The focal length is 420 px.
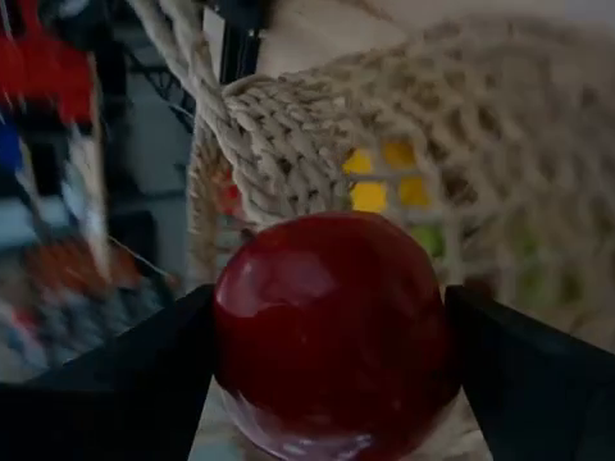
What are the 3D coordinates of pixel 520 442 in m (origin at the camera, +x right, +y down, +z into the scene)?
(0.039, 0.039, 0.076)

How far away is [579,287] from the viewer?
0.584 ft

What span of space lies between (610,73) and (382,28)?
0.218 meters

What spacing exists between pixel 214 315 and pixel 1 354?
464.1cm

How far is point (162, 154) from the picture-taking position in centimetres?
336.7

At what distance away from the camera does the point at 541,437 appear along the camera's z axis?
7.1cm

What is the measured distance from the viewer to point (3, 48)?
1.775m

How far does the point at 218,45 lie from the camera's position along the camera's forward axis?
65.4 cm

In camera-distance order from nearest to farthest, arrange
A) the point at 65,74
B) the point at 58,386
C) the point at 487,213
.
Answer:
the point at 58,386, the point at 487,213, the point at 65,74

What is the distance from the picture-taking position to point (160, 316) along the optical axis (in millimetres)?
83

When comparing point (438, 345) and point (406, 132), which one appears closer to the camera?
point (438, 345)

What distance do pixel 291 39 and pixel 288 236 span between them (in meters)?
0.511

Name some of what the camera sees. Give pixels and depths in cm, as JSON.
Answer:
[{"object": "red apple", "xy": [329, 336], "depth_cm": 8.0}]

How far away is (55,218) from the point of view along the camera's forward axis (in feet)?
10.118

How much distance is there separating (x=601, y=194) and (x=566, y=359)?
164 millimetres

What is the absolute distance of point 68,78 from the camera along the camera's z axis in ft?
6.418

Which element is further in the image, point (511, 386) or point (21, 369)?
point (21, 369)

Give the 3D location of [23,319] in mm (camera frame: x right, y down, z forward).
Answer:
(-2576, 808, 3683)
